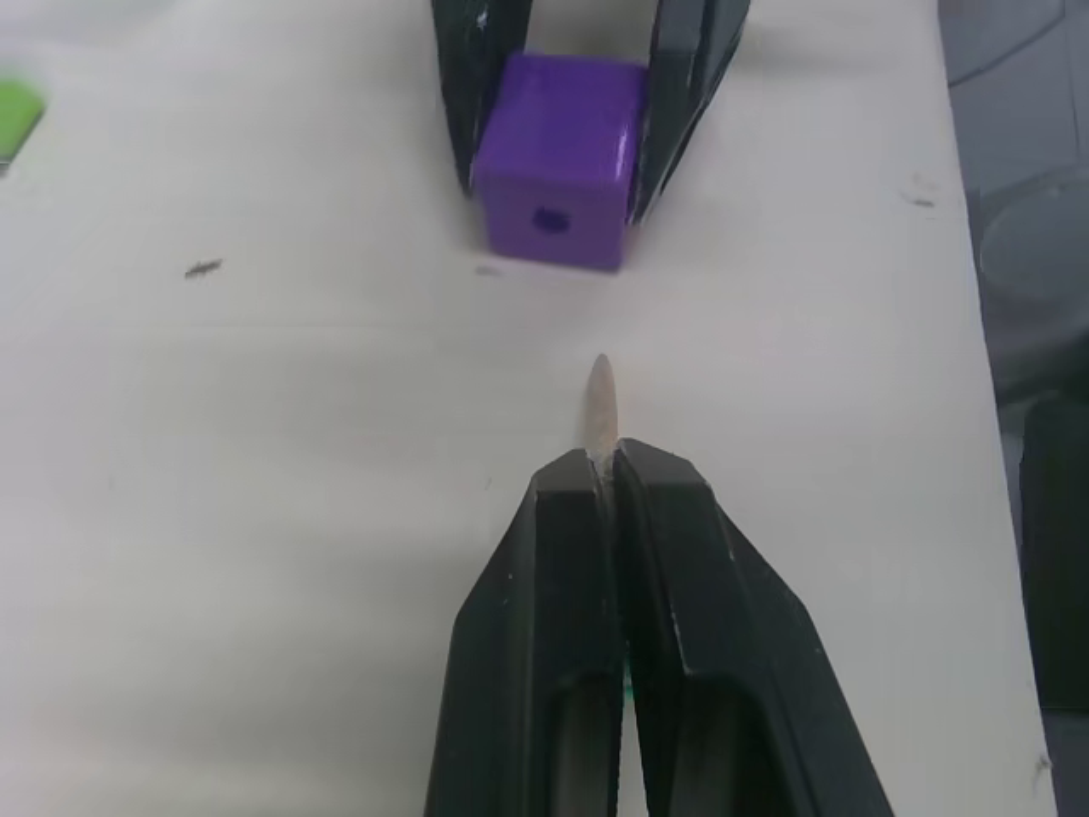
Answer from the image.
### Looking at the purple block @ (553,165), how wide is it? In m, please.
I'd put it at 0.028 m.

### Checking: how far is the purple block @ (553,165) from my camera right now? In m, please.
About 0.121 m.

